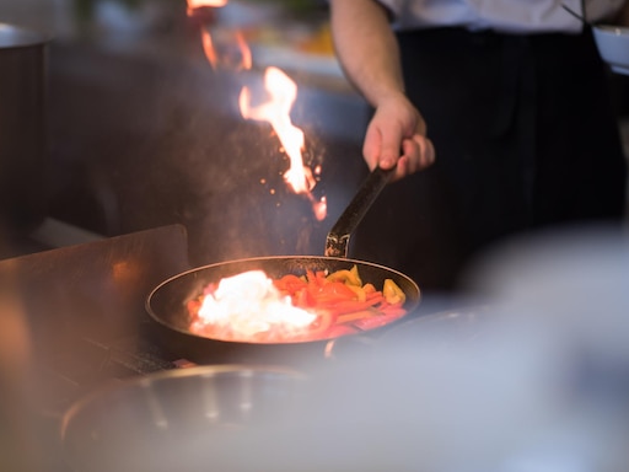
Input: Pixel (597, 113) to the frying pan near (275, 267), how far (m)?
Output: 0.78
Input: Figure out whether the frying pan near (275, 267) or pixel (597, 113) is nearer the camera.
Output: frying pan near (275, 267)
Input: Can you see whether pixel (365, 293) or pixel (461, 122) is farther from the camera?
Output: pixel (461, 122)
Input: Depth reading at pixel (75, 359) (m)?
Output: 1.50
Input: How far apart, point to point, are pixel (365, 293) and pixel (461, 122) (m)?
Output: 0.66
